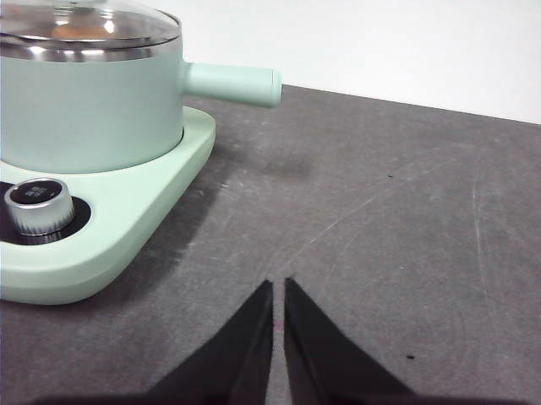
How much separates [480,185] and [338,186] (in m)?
0.176

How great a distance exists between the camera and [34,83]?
23.9cm

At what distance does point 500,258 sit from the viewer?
337mm

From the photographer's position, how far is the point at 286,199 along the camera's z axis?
1.246 feet

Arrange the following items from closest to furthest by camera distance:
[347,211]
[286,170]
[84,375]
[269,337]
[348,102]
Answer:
[269,337]
[84,375]
[347,211]
[286,170]
[348,102]

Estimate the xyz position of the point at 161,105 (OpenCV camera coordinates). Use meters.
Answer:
(-0.088, -0.073, 0.293)

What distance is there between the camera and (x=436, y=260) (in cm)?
32.6

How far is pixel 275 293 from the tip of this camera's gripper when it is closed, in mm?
157

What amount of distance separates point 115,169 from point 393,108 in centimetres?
50.4

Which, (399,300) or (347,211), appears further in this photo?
(347,211)

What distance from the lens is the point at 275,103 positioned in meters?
0.317

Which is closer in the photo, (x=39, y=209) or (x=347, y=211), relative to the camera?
(x=39, y=209)

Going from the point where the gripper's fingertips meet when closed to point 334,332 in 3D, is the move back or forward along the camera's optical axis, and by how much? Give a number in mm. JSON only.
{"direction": "back", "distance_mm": 36}

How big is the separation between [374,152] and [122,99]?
328 millimetres

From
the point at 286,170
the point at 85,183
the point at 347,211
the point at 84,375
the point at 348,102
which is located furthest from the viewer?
the point at 348,102

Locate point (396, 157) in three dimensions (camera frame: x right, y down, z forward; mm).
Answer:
(153, -56, 490)

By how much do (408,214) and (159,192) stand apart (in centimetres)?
24.2

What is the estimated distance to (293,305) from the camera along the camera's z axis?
101 mm

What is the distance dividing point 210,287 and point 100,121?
13.8 centimetres

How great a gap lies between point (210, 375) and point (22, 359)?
201mm

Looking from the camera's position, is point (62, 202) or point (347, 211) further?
point (347, 211)

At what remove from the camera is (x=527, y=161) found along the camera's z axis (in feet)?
1.712

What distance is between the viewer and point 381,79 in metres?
0.666

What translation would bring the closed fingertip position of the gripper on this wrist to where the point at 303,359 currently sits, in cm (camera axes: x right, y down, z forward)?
(0.5, 0.6, -3.8)

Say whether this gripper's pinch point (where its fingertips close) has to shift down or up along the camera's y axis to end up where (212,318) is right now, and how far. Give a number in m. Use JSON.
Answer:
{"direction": "down", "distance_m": 0.048}

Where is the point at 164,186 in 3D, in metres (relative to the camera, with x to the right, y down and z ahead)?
(-0.082, -0.010, 0.277)

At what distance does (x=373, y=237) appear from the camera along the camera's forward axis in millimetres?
343
